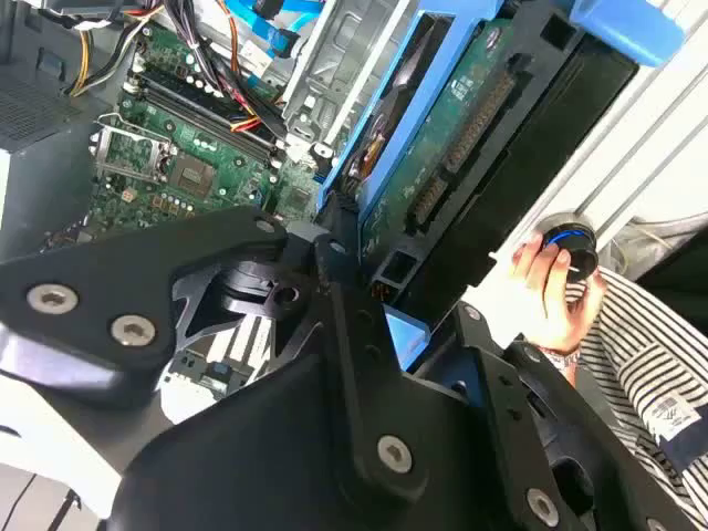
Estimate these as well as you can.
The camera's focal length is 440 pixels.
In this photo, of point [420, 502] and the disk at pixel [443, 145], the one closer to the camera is point [420, 502].
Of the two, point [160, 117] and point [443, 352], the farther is point [160, 117].
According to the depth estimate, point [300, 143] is 30.0 centimeters from the camera.
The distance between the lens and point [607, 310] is 72.5 centimeters.
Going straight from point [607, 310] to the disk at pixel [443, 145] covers 74.5 centimeters.
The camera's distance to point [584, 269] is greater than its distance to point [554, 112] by 37.3 centimeters.
